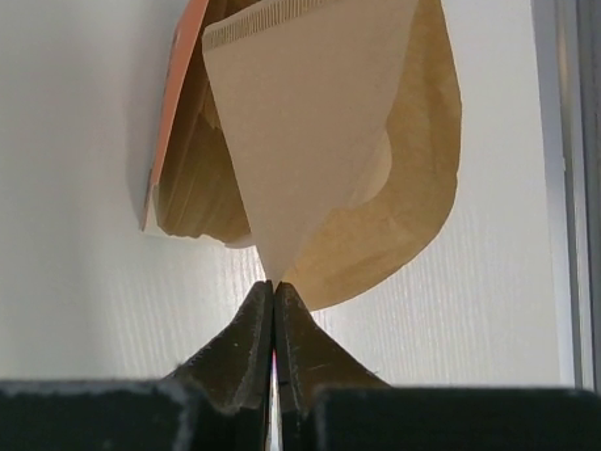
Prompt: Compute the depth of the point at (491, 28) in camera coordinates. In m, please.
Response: 0.356 m

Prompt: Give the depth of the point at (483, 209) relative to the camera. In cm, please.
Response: 36.6 cm

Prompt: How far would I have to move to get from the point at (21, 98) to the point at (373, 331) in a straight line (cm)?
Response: 26.6 cm

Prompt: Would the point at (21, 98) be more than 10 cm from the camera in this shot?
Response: yes

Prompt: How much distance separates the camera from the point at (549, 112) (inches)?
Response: 15.4 in

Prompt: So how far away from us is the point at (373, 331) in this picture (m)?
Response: 0.355 m

